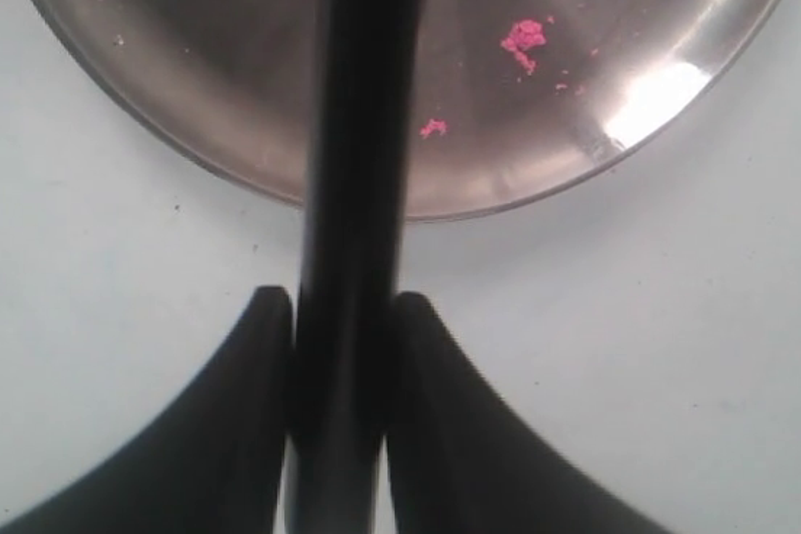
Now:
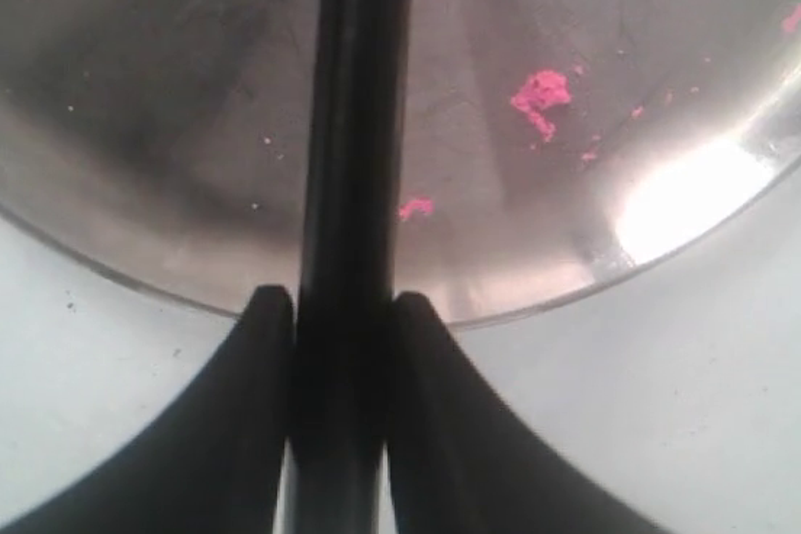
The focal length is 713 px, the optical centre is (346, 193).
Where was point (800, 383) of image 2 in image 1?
[747, 277]
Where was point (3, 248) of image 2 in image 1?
[128, 162]
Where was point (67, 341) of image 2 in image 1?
[173, 238]
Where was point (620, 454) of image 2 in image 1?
[604, 338]
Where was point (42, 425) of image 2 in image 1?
[152, 308]
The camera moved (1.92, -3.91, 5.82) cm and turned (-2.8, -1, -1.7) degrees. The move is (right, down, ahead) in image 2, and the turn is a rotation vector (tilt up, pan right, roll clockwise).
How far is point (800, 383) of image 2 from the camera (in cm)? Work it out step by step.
In image 1: (747, 277)
Lens distortion: small
Corrected for the turn = (747, 277) rotated by (2.8, 1, 1.7) degrees = (759, 255)
Parallax in y = 255 - 383 = -128 px
Pixels from centre = 255 - 193 = 62 px
Depth = (focal length * move down - pixels from centre * move ahead) / parallax = (713 * (-3.91) - 62 * 5.82) / (-128) = (-2787.83 - 360.84) / (-128) = -3148.67 / (-128) = 24.6 cm
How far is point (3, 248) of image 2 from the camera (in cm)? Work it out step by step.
In image 1: (128, 162)
Lens distortion: small
Corrected for the turn = (128, 162) rotated by (2.8, 1, 1.7) degrees = (142, 121)
Parallax in x = 142 - 3 = 139 px
Pixels from centre = 142 - 346 = -204 px
Depth = (focal length * move right - pixels from centre * move ahead) / parallax = (713 * 1.92 - (-204) * 5.82) / 139 = (1368.96 - (-1187.28)) / 139 = 2556.24 / 139 = 18.4 cm
